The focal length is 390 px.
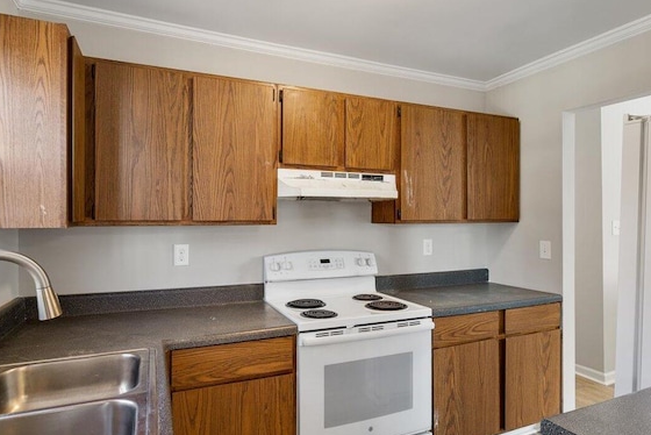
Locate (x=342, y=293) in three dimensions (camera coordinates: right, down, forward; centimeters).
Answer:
(11, 48, 247)

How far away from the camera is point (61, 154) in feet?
4.85

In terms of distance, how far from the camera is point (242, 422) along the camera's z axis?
171cm

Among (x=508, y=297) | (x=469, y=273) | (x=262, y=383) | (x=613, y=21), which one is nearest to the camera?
(x=262, y=383)

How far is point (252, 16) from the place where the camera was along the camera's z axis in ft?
6.67

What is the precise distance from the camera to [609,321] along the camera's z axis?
3.23 m

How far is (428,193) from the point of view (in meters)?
2.49

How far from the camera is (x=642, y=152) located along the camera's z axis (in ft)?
6.55

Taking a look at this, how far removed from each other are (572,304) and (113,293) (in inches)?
109

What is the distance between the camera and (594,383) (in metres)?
3.25

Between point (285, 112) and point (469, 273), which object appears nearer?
point (285, 112)

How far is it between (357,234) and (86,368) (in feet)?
5.53

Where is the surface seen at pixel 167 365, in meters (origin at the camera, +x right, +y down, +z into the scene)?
(-0.64, 0.60, 1.58)

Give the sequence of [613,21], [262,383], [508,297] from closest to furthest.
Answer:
[262,383] < [613,21] < [508,297]

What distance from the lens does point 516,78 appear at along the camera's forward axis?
9.21 feet

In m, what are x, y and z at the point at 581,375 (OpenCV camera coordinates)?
(2.22, 1.36, 3.40)

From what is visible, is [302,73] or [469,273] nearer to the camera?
[302,73]

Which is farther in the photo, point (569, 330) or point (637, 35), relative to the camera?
point (569, 330)

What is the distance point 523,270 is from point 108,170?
104 inches

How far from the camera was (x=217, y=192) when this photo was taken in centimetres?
196

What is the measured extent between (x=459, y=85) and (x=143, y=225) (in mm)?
2400

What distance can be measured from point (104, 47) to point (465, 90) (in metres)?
2.41

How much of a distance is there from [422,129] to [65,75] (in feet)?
6.11
